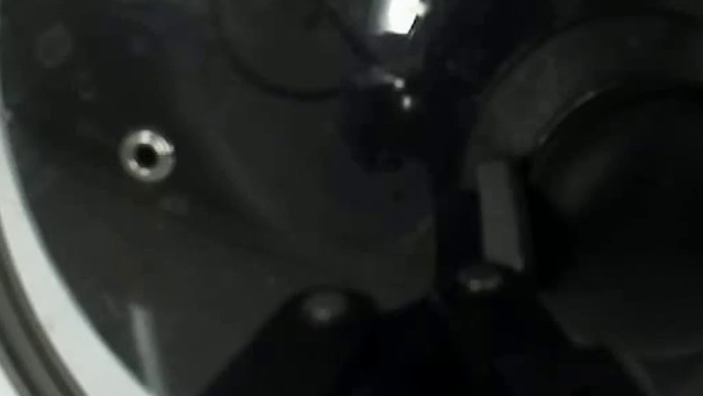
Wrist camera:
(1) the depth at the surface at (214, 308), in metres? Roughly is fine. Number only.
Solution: 0.22
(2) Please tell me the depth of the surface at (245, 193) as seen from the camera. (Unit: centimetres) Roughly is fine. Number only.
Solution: 21
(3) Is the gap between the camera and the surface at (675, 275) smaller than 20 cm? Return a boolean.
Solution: true
